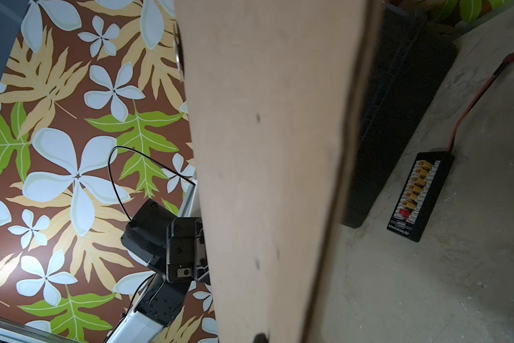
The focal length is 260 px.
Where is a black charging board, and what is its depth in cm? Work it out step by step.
Location: (427, 176)
Endpoints: (404, 185), (437, 199)
Apparent span = √((437 − 404)² + (199 − 185)²) = 36 px
Physical span ≈ 5.9 cm
Depth = focal length × physical span ÷ apparent span = 260 × 5.9 ÷ 36 = 42.6 cm
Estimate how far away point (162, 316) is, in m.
0.38
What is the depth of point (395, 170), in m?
0.56
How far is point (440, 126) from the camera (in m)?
0.48
